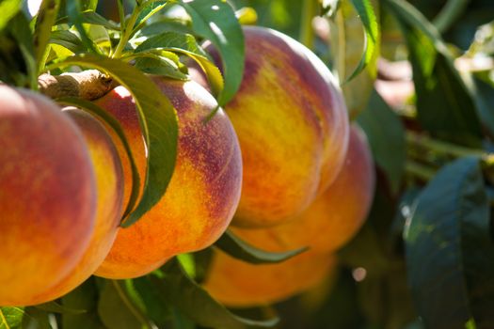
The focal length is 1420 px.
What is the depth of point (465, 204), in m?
0.763
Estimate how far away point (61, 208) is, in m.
0.458
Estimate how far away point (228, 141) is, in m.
0.541
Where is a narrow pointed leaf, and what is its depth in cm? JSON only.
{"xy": [251, 250], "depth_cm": 63.6}
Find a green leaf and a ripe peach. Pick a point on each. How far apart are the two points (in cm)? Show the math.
Green leaf: pixel (150, 126), depth ≈ 51.2 cm
Ripe peach: pixel (188, 183), depth ≈ 53.2 cm
Offset across the image ≈ 2.5 cm
Depth offset = 53.2 − 51.2 = 2.0 cm
Straight-line distance = √(offset across the image² + depth offset²) = √(2.5² + 2.0²) = 3.2 cm
